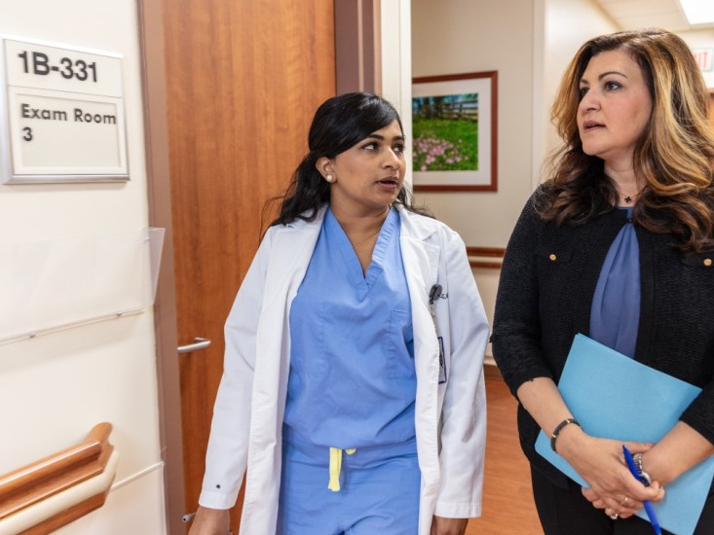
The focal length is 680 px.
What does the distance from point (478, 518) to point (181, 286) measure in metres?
1.61

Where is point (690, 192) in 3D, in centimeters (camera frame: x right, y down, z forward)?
(60, -14, 119)

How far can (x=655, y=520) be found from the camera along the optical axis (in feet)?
3.72

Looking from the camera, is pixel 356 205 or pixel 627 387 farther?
pixel 356 205

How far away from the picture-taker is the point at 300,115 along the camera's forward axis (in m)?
2.35

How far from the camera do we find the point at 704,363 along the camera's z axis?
1176 millimetres

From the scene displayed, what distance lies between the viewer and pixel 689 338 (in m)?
1.16

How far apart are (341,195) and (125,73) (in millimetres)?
522

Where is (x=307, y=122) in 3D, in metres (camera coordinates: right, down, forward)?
(-0.17, -0.51, 2.39)

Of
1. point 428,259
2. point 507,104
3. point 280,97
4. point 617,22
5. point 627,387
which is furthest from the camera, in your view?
point 617,22

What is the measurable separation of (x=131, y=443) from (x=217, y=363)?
1.46ft

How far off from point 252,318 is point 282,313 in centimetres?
11

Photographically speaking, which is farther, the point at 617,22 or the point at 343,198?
the point at 617,22

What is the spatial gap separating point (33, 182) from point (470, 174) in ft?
11.6

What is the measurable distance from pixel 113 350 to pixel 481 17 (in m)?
3.66

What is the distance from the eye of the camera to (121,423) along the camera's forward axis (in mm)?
1539

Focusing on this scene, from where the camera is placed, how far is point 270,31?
2170mm

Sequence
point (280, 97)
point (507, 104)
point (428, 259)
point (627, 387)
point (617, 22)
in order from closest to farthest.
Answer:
point (627, 387) → point (428, 259) → point (280, 97) → point (507, 104) → point (617, 22)

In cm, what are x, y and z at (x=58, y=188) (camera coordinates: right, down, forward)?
(-57, -15, 136)

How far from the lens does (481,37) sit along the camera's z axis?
14.5ft

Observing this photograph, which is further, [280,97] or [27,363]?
[280,97]

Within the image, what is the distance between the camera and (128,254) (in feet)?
4.92

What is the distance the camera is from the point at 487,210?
4.53 meters
